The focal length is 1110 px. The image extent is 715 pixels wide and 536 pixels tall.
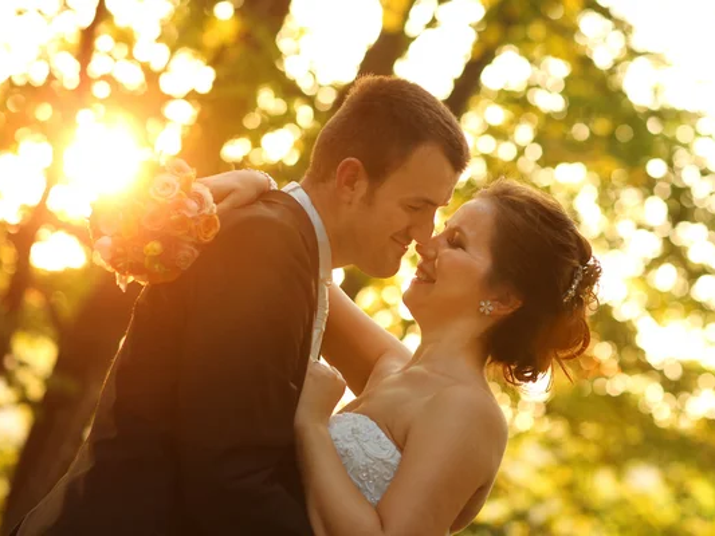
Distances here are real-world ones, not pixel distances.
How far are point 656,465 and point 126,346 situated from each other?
433 inches

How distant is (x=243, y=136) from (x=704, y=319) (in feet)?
27.3

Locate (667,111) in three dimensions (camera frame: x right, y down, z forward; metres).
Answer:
(3.45, -1.74, 12.32)

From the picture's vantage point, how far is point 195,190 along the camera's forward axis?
3575 mm

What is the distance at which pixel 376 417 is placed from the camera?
406 cm

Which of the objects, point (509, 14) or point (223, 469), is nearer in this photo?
point (223, 469)

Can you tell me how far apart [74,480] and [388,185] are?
1.58 meters

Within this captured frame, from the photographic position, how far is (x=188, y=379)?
3.29 m

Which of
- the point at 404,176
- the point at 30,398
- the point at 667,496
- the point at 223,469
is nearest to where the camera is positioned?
the point at 223,469

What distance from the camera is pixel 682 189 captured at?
13061 millimetres

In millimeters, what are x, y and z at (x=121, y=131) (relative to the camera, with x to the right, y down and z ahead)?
(-1641, -946, 7744)

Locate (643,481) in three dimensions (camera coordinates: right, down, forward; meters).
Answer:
(4.45, 3.33, 17.23)

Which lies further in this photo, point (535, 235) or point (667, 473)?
point (667, 473)

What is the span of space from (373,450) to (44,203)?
15.7 ft

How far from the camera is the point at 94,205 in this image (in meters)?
3.75

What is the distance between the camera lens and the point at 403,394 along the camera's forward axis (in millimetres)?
4072

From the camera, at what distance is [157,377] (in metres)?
3.45

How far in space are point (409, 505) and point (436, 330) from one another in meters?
0.88

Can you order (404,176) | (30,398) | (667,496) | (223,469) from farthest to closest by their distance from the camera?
(667,496)
(30,398)
(404,176)
(223,469)

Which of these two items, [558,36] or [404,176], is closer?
[404,176]

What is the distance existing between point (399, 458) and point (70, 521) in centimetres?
115

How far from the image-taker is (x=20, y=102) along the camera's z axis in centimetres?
790

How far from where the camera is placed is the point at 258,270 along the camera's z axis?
3.36 meters
